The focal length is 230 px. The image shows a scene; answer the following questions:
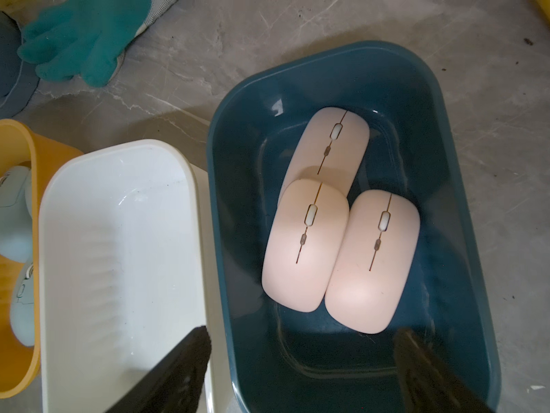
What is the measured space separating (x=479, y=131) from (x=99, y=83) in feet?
1.345

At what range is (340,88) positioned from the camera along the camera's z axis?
18.5 cm

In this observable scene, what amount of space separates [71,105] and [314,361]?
405 millimetres

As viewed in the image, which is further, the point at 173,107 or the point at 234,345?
the point at 173,107

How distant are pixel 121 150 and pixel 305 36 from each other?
20.1cm

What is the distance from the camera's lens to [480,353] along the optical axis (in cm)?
12.3

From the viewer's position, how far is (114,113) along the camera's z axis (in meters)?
0.300

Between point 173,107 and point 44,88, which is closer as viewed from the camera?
point 173,107

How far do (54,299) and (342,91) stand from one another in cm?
30.5

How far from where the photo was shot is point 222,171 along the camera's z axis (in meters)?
0.185

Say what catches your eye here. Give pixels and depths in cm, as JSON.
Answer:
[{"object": "dark teal box", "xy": [230, 214], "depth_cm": 18.7}]

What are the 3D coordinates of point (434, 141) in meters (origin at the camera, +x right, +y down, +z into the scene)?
(0.105, -0.040, 0.144)

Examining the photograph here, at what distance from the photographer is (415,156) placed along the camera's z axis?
0.177 meters

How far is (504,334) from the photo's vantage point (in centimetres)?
16.7

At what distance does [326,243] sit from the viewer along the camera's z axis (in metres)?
0.174

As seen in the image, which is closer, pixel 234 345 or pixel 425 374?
pixel 425 374

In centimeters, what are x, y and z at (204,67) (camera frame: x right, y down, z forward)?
(-7.8, -14.5, 26.7)

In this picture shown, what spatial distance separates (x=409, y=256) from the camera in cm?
17.0
